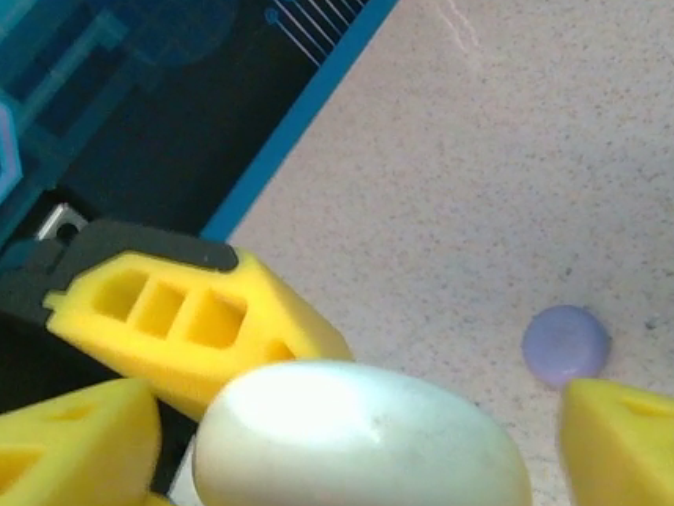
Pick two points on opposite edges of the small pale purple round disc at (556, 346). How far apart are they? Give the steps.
Real span ≈ 4.9 cm
Edge pixels: (524, 357), (606, 331)
Span in pixels = sqrt((606 - 524)^2 + (357 - 331)^2) = 86 px
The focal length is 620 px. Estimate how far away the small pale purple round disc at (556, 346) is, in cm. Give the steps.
Distance from the camera = focal length * real span / span in pixels = 620 * 4.9 / 86 = 35.3 cm
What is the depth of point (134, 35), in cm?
68.4
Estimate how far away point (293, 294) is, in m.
0.117
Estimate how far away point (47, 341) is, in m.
0.134
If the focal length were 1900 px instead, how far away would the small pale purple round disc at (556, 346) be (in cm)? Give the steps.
Distance from the camera = focal length * real span / span in pixels = 1900 * 4.9 / 86 = 108.3 cm
